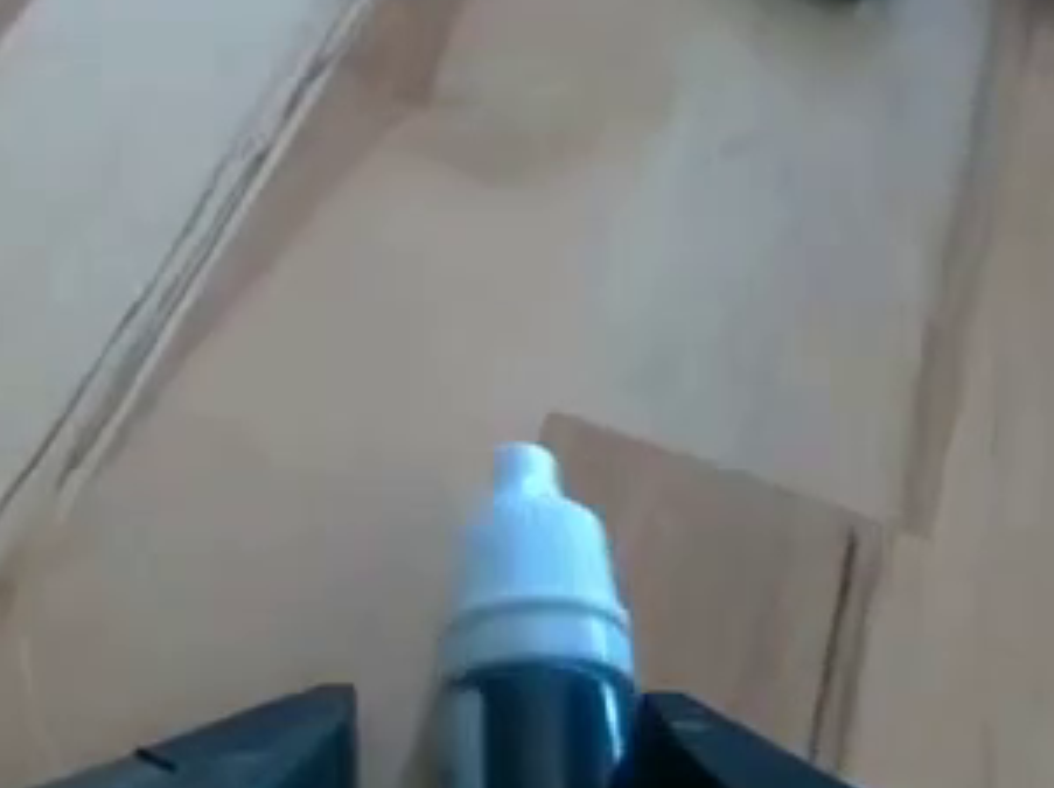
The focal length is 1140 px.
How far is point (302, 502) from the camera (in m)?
0.121
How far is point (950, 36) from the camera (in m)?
0.155
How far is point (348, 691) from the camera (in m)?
0.106
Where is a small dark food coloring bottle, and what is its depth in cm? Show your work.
Pixel: (527, 744)
Opposite edges: (437, 696), (636, 711)
Span in the image = sqrt((636 - 437)^2 + (711 - 696)^2) = 200 px
Real span ≈ 1.8 cm
Depth = focal length * real span / span in the image = 1140 * 1.8 / 200 = 10.3 cm
